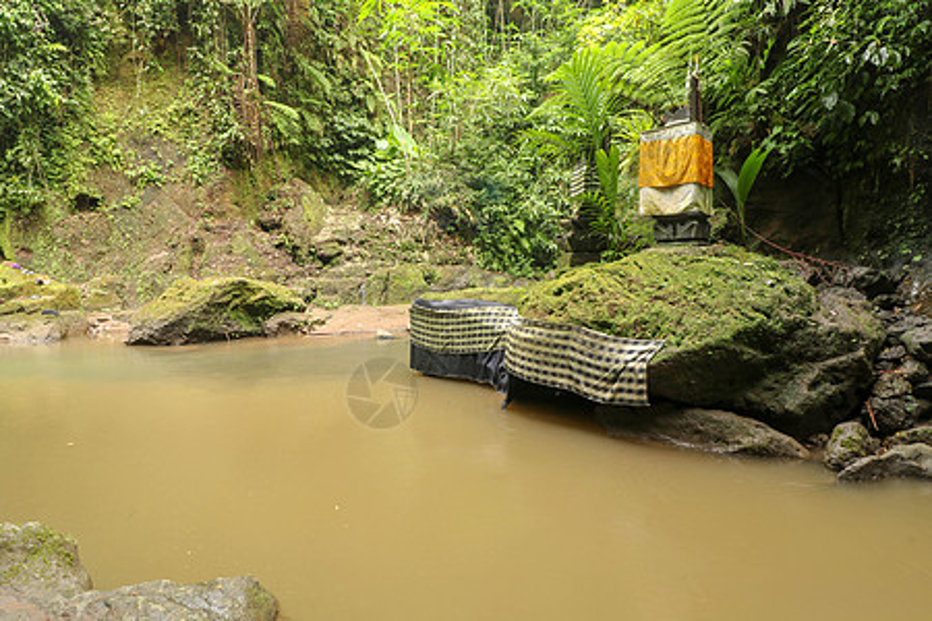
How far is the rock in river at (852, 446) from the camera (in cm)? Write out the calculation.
Opposite edges: (825, 466), (879, 440)
Real size ≈ 28.6 cm
Size in pixels = sqrt((879 - 825)^2 + (466 - 440)^2) = 60 px
Focal length ≈ 490 px
Depth = focal length * real size / size in pixels = 490 * 28.6 / 60 = 233.6 cm
